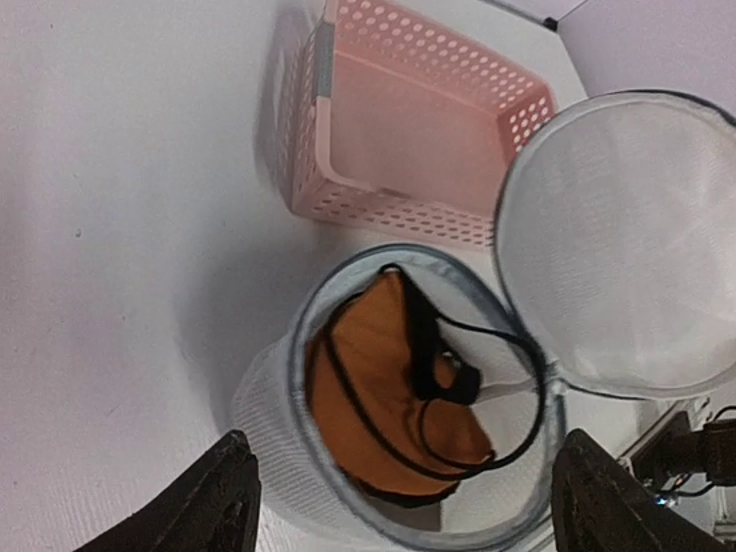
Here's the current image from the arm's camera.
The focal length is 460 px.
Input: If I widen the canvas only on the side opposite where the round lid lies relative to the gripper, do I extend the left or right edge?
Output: left
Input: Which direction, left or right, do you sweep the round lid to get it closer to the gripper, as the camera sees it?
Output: left
